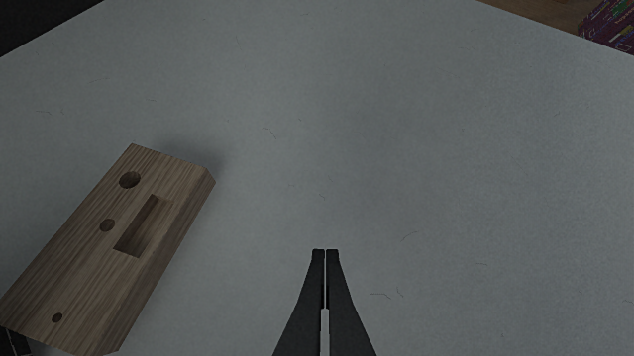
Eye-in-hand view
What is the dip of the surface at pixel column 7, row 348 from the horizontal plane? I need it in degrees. Approx. 90°
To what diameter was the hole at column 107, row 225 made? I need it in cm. Approx. 1.0 cm
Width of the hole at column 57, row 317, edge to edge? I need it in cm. Approx. 0.5 cm
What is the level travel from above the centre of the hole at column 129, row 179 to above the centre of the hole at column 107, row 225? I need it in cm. Approx. 3.5 cm
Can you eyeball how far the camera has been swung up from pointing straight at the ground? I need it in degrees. Approx. 27°
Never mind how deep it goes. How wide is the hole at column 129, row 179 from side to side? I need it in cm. Approx. 1.5 cm
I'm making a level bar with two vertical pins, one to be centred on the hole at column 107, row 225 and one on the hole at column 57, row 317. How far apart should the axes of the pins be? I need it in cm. Approx. 5.6 cm
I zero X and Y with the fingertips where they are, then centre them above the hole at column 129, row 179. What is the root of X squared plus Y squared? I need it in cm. Approx. 15.7 cm
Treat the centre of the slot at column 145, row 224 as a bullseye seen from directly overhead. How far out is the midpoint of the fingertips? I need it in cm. Approx. 12.7 cm
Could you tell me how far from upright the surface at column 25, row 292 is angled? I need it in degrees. Approx. 90°
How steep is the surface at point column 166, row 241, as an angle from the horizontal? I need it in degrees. Approx. 89°
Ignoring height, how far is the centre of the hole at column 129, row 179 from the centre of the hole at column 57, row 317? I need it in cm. Approx. 9.1 cm
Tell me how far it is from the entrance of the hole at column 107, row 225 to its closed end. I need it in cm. Approx. 0.6 cm
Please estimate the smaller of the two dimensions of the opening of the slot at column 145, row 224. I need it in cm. Approx. 2.0 cm
